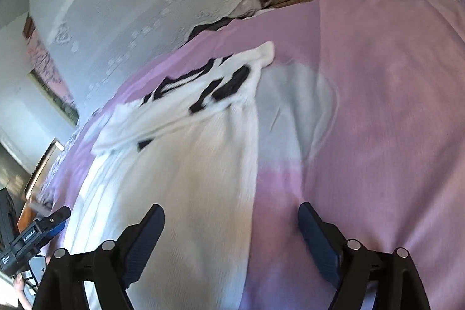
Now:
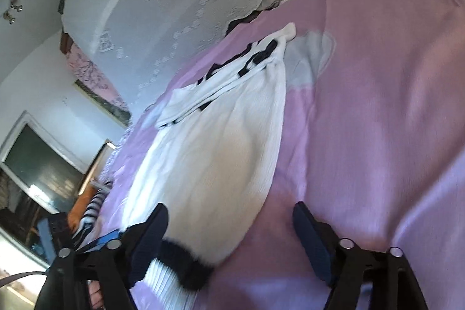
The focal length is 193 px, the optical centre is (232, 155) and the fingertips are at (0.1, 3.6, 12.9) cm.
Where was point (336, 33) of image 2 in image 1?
[338, 78]
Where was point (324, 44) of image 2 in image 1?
[321, 93]
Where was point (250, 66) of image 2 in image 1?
[208, 101]
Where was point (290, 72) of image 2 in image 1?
[265, 129]
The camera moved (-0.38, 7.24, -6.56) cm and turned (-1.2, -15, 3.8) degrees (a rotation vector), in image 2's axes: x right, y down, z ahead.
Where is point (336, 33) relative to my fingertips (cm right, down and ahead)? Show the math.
Match in image 1: (338, 78)
Lens distortion: too large to triangulate
Depth by eye ~ 18.7 cm
Right of the camera ~ 13.7 cm
Down from the camera ~ -15.9 cm
From the fingertips = (right, down, depth) - fingertips = (13.7, -15.9, 18.7) - (0.1, 3.6, 12.9) = (13.6, -19.5, 5.8) cm
Is that point where the fingertips would close? no
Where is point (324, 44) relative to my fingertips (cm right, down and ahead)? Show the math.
Match in image 1: (321, 93)
Lens distortion: too large to triangulate
Depth by eye ~ 19.4 cm
Right of the camera ~ 11.7 cm
Down from the camera ~ -14.0 cm
From the fingertips = (right, down, depth) - fingertips = (11.7, -14.0, 19.4) - (0.1, 3.6, 12.9) = (11.6, -17.6, 6.5) cm
Is that point where the fingertips would close? no
